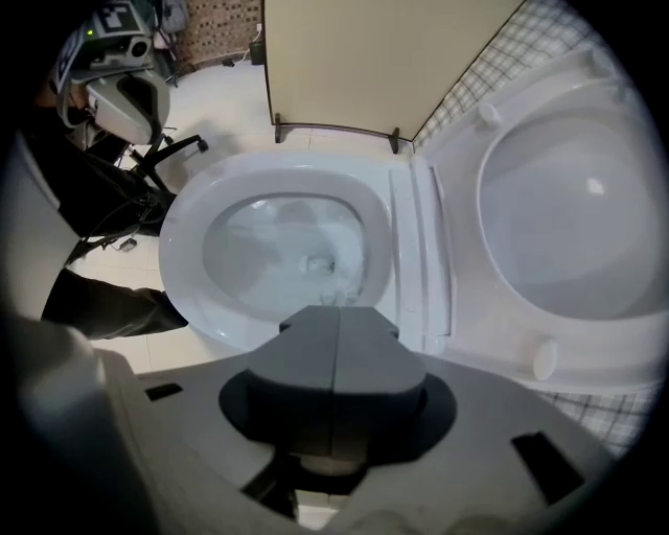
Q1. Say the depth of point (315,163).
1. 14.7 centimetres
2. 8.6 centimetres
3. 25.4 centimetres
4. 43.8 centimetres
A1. 3

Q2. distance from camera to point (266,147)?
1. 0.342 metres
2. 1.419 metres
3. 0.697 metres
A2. 3

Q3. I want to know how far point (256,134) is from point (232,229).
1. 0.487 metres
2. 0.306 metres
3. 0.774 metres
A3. 3

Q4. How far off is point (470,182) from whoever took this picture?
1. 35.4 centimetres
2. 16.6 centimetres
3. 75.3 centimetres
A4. 2

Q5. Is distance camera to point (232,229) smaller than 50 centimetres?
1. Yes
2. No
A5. 1

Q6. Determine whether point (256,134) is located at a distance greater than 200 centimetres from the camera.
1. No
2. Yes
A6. 1

